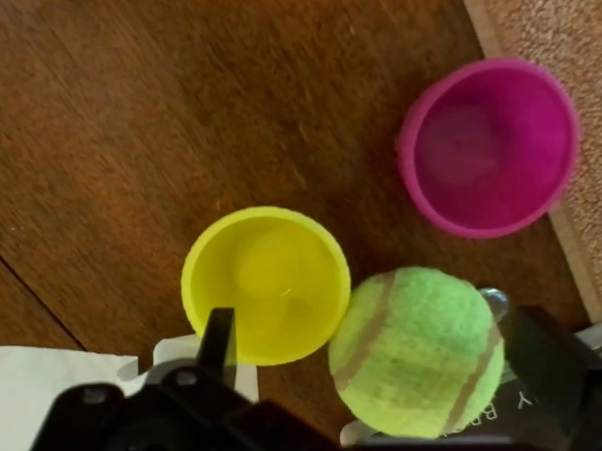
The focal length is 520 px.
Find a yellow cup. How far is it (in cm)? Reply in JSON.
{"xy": [277, 274], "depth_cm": 21.2}
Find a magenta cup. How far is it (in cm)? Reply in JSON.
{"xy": [489, 148], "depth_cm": 20.1}
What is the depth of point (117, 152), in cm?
19.7
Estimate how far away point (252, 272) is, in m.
0.211
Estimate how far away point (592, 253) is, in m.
0.216
